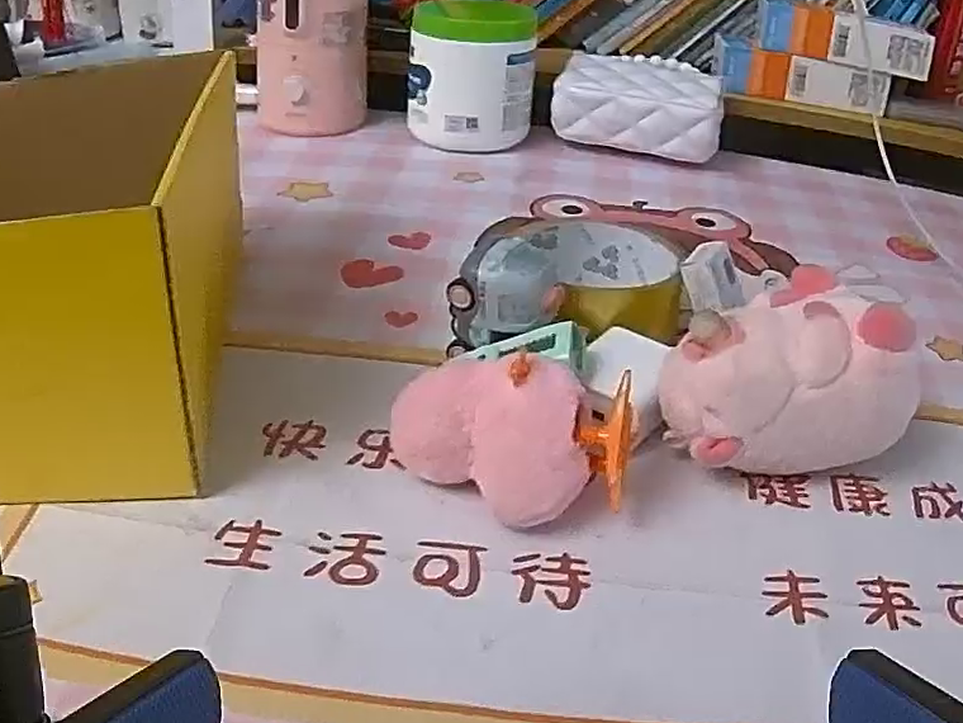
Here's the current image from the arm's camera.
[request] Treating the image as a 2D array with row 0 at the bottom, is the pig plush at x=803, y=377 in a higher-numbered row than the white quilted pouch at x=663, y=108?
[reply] no
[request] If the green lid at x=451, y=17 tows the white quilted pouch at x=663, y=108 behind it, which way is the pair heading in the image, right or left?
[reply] left
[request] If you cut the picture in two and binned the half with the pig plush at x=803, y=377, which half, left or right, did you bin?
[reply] right
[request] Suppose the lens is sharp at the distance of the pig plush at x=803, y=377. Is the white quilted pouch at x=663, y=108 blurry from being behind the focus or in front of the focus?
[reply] behind the focus
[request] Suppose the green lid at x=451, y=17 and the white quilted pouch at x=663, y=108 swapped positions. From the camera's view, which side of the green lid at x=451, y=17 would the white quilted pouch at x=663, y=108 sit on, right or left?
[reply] left
